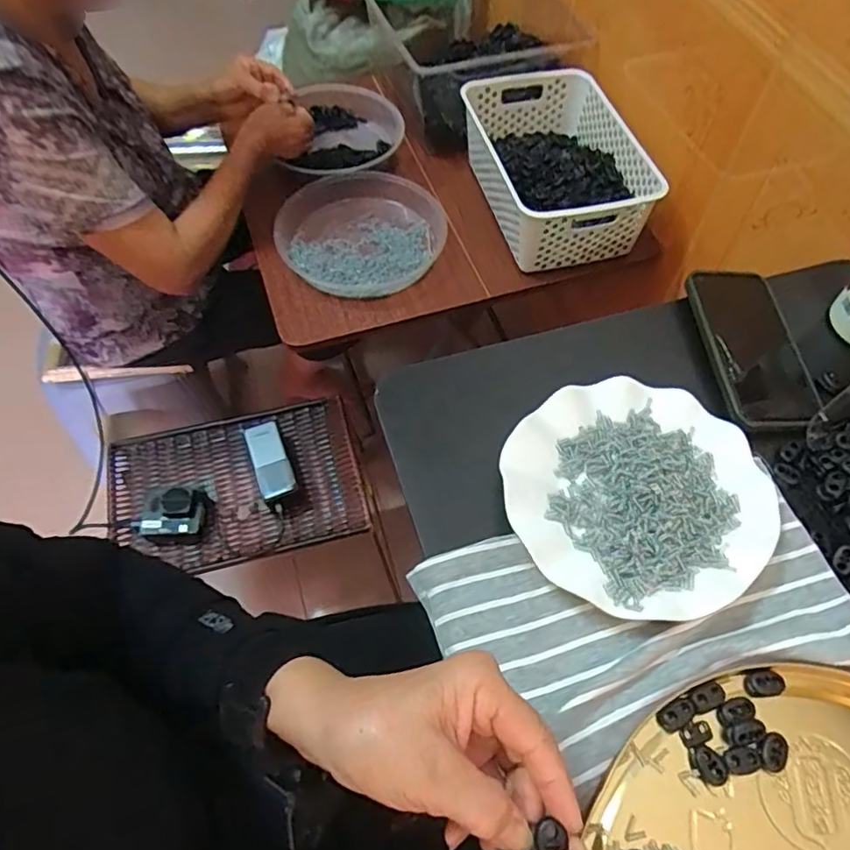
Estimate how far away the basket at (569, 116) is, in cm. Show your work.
Edges: (472, 171), (660, 172)
True span ≈ 27.6 cm
Span in pixels = √((660 − 472)² + (172 − 171)²) = 188 px
Focal length ≈ 580 px
Distance = focal length × true span ÷ span in pixels = 580 × 27.6 ÷ 188 = 85.1 cm
